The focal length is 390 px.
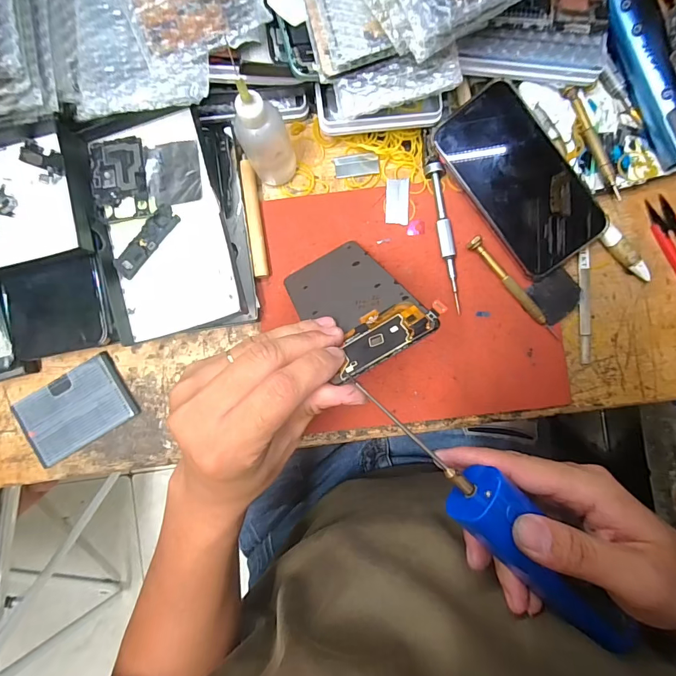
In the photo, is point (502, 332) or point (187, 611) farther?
point (502, 332)

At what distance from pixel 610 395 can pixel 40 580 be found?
89.5 cm

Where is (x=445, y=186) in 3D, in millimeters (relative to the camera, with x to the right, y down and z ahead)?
(92, -130, 335)

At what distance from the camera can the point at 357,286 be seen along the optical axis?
0.278 meters

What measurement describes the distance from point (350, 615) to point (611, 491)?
0.187 meters

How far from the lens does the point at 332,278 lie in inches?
11.88

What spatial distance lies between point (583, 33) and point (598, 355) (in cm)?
25.4

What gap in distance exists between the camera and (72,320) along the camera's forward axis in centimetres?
31.4

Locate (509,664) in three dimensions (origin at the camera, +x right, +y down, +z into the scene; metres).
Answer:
(0.097, 0.184, 0.221)

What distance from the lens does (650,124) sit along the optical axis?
0.321 m

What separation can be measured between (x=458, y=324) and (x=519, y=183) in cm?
12.3

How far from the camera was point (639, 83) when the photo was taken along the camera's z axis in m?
0.316

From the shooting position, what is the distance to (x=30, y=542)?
3.174ft

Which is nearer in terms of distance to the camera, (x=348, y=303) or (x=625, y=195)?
(x=348, y=303)

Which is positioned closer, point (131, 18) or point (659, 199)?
point (131, 18)

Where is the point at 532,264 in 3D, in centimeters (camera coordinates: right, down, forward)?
(16.2, -6.1, 32.4)

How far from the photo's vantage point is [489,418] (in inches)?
13.33

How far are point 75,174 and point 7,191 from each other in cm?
6.0

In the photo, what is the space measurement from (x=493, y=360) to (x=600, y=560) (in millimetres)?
165

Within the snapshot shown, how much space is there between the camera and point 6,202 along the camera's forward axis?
1.025ft

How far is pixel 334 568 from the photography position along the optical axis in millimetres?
320
